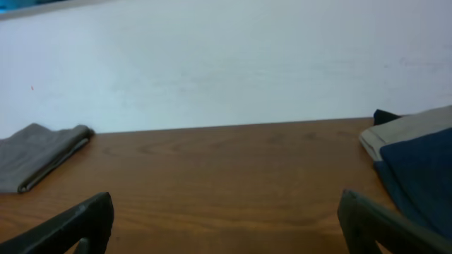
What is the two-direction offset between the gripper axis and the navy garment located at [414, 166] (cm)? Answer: right: 30.1, then down: 13.7
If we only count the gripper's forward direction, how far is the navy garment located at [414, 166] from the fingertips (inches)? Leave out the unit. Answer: 9.1
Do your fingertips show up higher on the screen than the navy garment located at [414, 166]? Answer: no
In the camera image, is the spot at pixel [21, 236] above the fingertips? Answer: no
